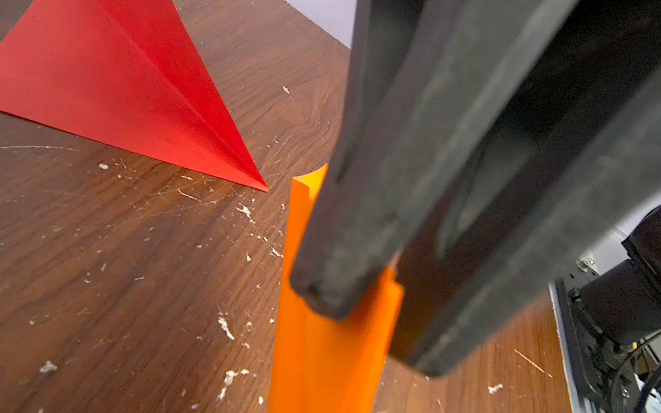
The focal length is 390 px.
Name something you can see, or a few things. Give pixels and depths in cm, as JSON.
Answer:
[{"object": "red paper", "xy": [108, 63], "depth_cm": 28.6}]

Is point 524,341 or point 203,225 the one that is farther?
point 524,341

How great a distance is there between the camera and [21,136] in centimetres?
21.3

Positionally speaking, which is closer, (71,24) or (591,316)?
(71,24)

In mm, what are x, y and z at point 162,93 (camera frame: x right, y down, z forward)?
(-131, -80, 296)

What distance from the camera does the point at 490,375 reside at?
286 millimetres

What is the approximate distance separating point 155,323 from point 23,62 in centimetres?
19.4

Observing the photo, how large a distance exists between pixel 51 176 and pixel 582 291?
474 millimetres

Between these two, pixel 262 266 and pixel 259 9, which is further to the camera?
pixel 259 9

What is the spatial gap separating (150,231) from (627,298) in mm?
416

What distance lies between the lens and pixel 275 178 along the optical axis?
1.001 ft

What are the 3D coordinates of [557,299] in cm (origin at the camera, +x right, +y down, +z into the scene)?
(23.3, 9.1, 41.5)

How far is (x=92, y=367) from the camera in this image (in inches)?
6.24

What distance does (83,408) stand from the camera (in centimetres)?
14.8

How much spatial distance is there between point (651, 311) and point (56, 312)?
45.7 centimetres

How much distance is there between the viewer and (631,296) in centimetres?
37.5

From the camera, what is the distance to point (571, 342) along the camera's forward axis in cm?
36.7

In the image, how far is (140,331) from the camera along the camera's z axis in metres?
0.178
